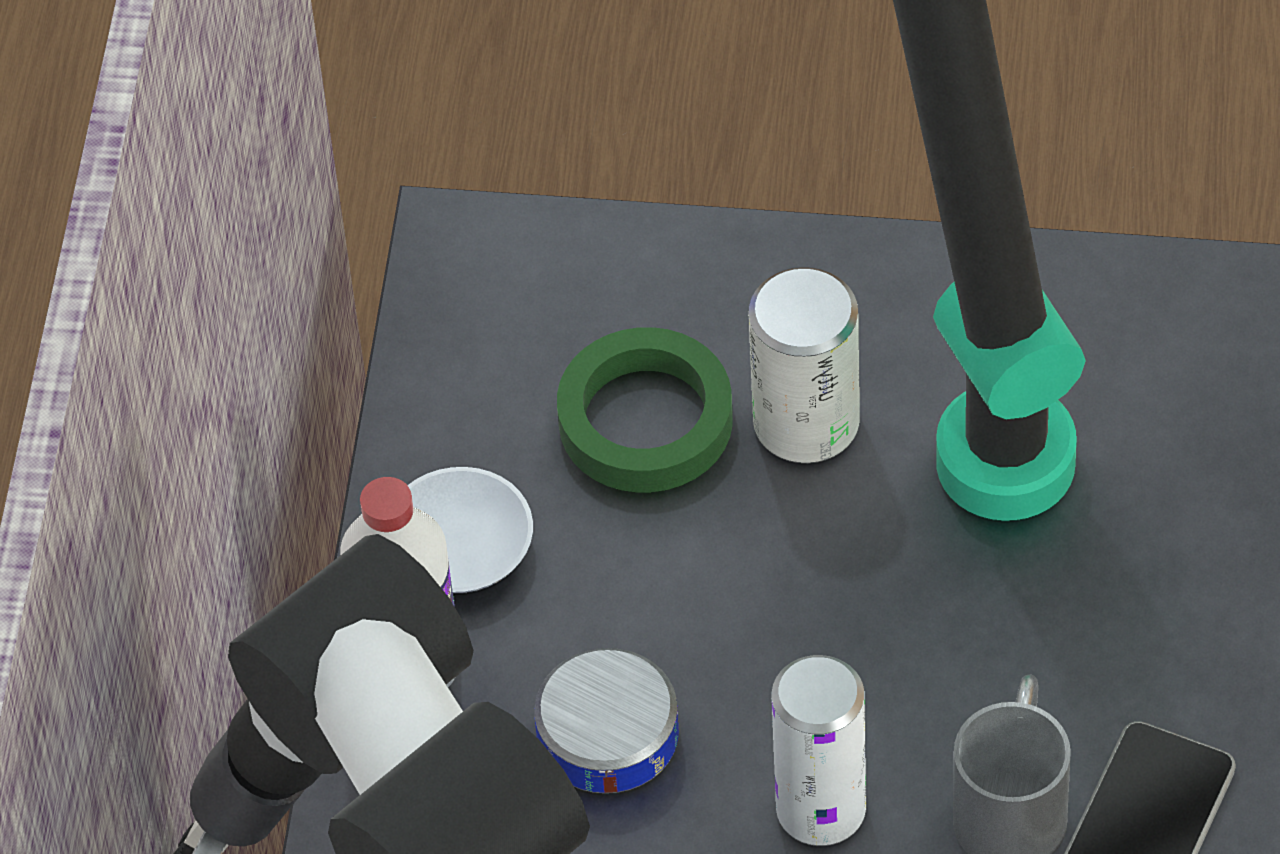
Query: Need depth of the mug at <1011, 778> from the camera. No need to be exact. Answer in a sentence.
Result: From the viewpoint of this photo, the mug at <1011, 778> is 3.1 m away.
Query: Find the depth of the can at <804, 364>. No need to be exact. Answer in a sentence.
Result: The camera depth at the can at <804, 364> is 3.2 m.
Query: What's the distance to the spot at <815, 358> from the camera position? No need to be exact. Answer in a sentence.
Result: The distance between the lens and the spot at <815, 358> is 3.2 m.
